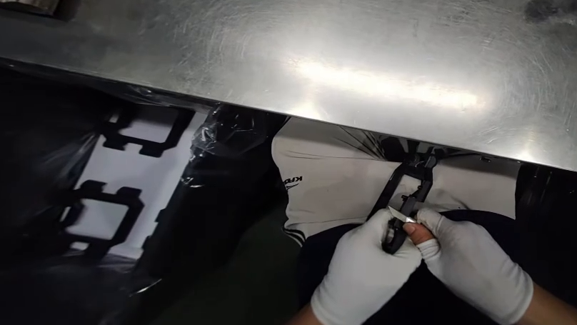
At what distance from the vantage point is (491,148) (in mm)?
182

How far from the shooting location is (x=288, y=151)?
0.420 meters

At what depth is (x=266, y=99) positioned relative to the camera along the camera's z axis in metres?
0.246

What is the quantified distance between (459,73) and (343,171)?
261mm

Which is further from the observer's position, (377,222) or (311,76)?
(377,222)

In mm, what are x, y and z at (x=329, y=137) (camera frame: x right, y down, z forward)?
(57, -50, 397)

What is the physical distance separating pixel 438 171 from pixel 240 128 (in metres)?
0.314

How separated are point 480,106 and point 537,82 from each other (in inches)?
2.93

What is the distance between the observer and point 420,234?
24.0cm

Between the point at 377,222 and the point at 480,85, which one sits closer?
the point at 480,85

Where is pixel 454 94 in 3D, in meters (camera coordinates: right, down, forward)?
(0.147, -0.084, 0.181)

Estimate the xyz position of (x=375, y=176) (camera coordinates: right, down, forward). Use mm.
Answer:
(126, 36, 375)

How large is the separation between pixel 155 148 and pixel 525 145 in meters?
0.750

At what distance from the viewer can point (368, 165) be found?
1.236ft

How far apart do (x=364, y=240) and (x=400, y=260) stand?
4.4cm

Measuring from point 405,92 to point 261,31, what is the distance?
154 mm

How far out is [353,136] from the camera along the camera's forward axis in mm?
396

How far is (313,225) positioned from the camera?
1.373ft

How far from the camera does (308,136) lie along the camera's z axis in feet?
1.341

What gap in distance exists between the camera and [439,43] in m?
0.177
